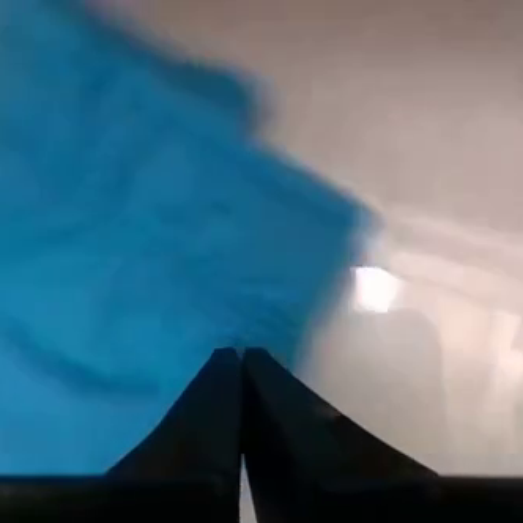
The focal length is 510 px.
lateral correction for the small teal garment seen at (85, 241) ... Left 1.7 inches.
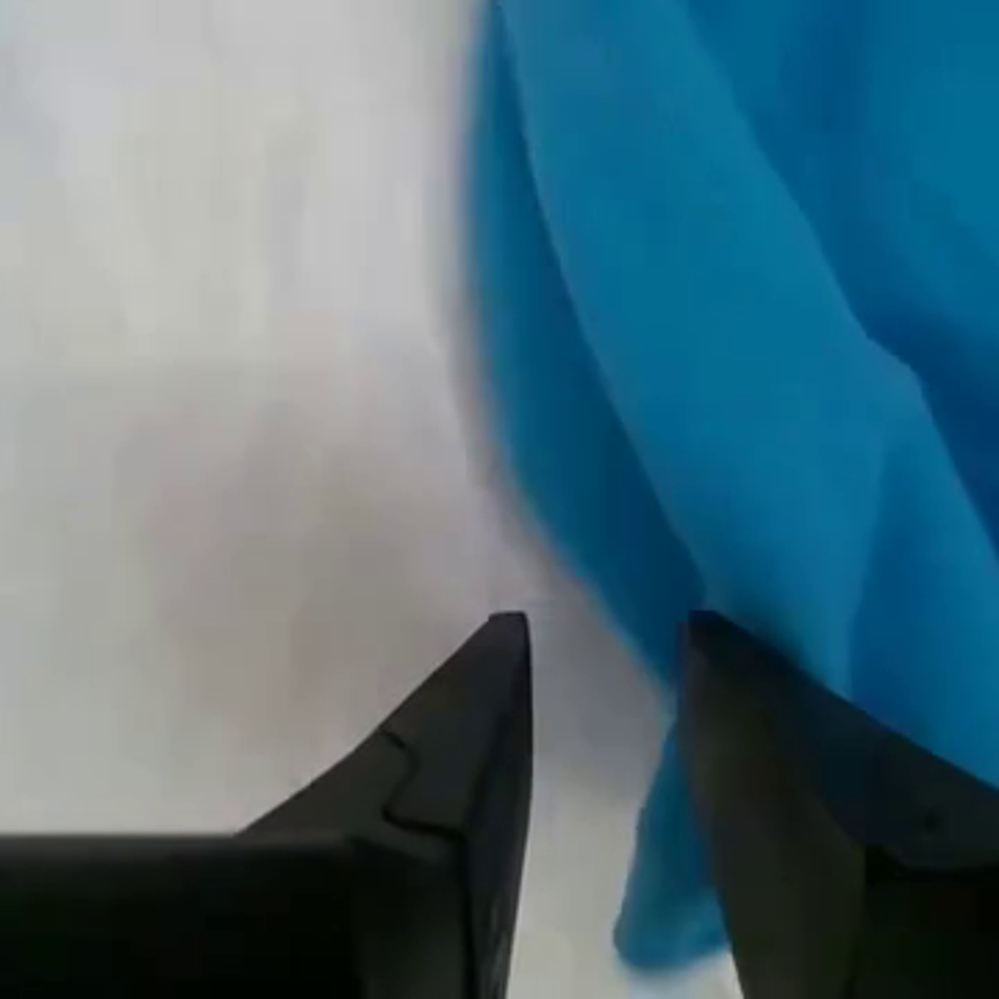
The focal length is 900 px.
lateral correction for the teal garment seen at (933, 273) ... Right 2.4 inches.
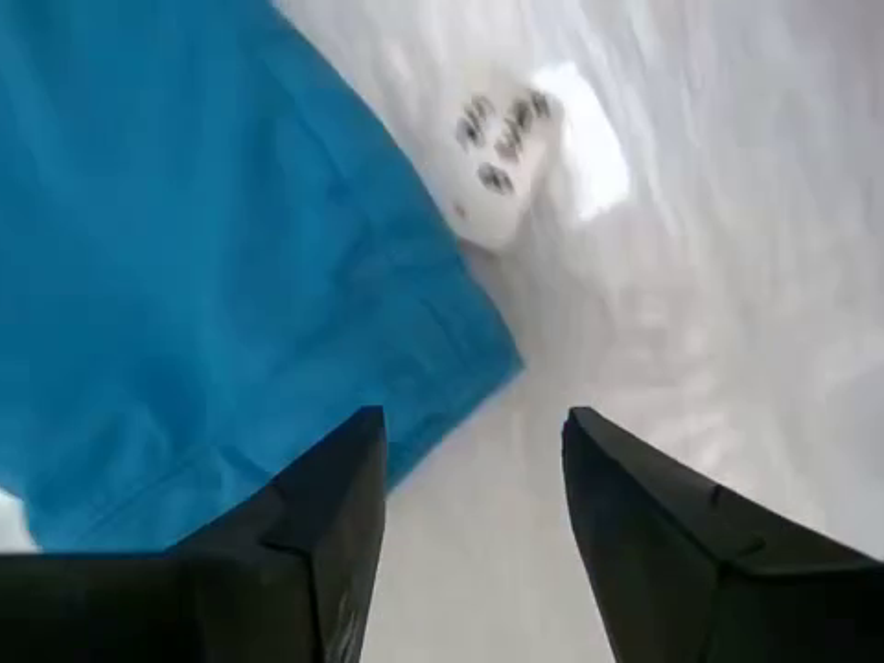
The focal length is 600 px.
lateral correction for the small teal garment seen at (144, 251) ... Left 3.8 inches.
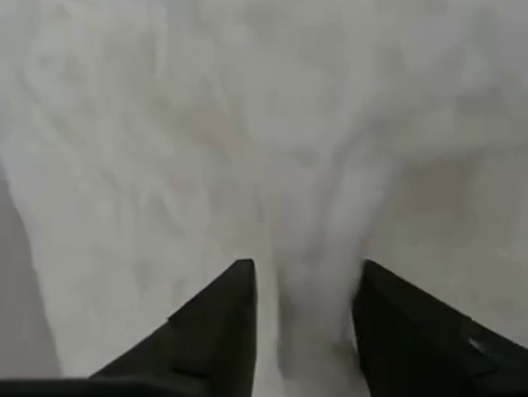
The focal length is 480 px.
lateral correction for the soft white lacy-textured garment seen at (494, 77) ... Right 2.0 inches.
